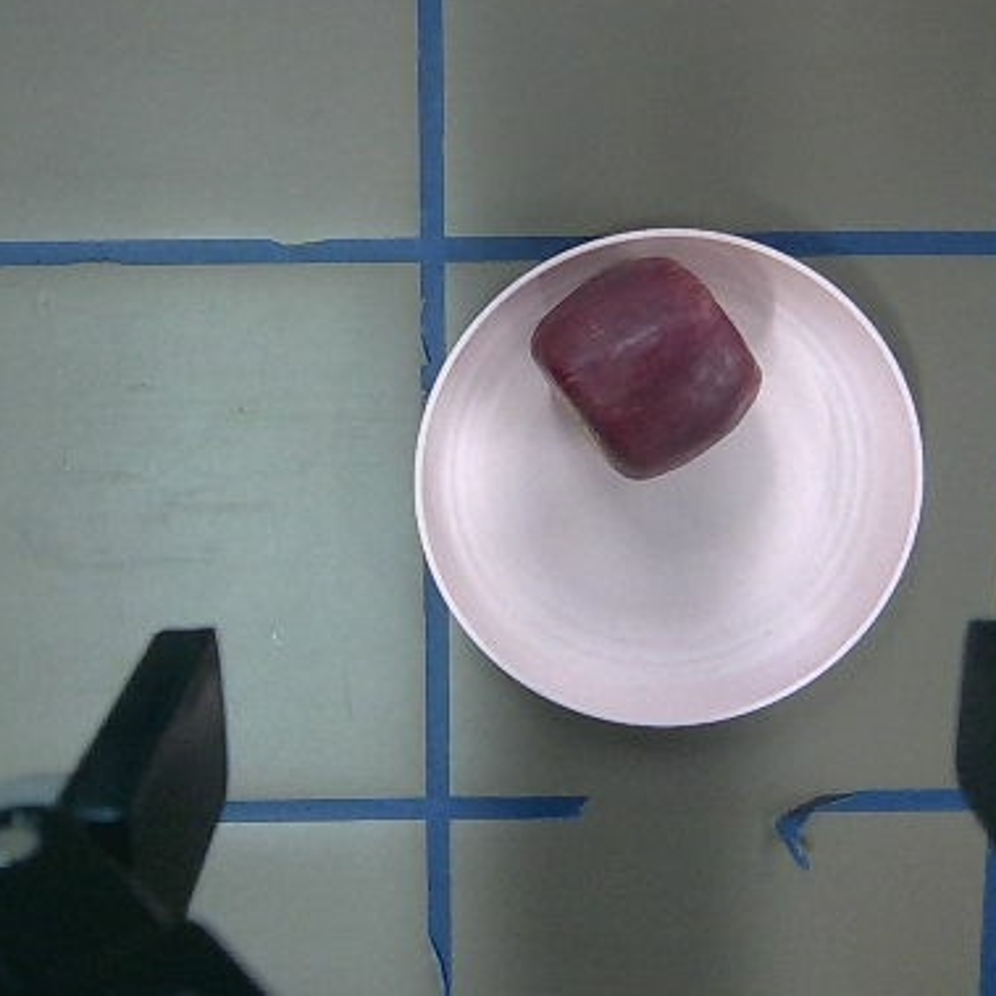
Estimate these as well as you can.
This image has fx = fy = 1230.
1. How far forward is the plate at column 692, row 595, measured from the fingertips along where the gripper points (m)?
0.328
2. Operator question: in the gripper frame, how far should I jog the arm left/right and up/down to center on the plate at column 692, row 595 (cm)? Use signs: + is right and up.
[6.0, -12.7]
